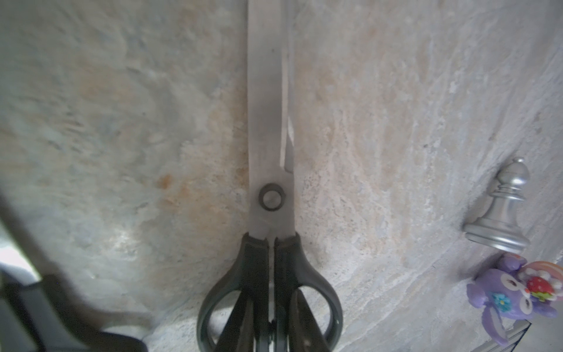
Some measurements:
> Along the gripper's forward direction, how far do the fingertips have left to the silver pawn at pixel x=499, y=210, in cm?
3.9 centimeters
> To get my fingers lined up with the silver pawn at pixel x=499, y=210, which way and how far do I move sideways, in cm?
Right: 13.9 centimeters
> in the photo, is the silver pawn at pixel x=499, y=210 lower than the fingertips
No
